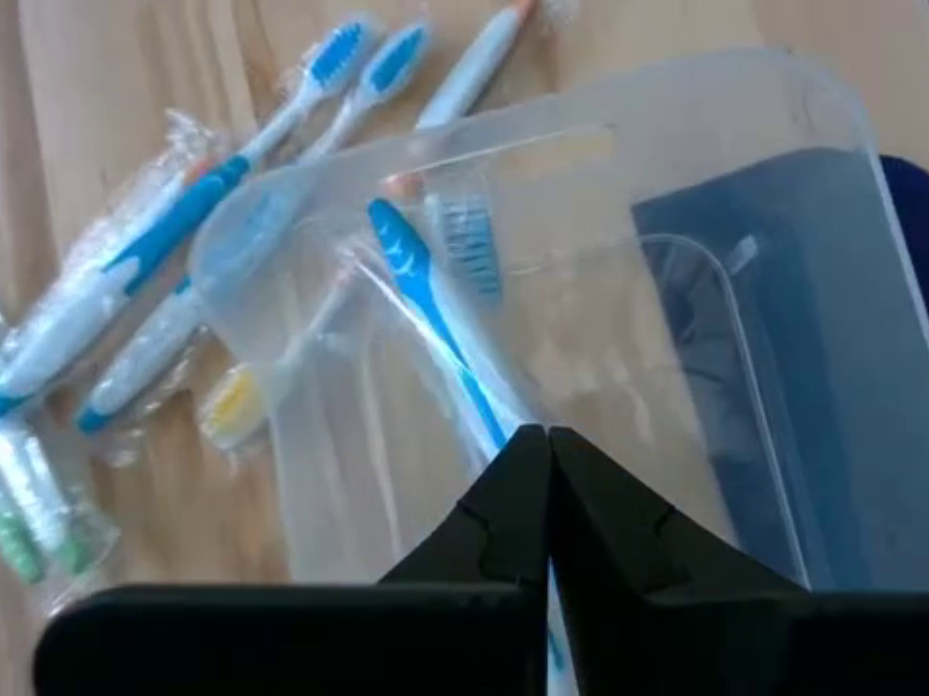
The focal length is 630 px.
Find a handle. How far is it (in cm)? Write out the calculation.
Pixel: (149, 354)
Endpoints: (86, 431), (194, 297)
Span in pixels = √((194 − 86)² + (431 − 297)²) = 172 px
Actual span ≈ 6.1 cm
Distance from the camera = focal length × actual span ÷ span in pixels = 630 × 6.1 ÷ 172 = 22.3 cm
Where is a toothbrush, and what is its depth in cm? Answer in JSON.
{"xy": [72, 329], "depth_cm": 20.8}
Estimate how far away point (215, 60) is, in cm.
24.2
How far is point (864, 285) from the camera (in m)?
0.193
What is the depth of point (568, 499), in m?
0.080
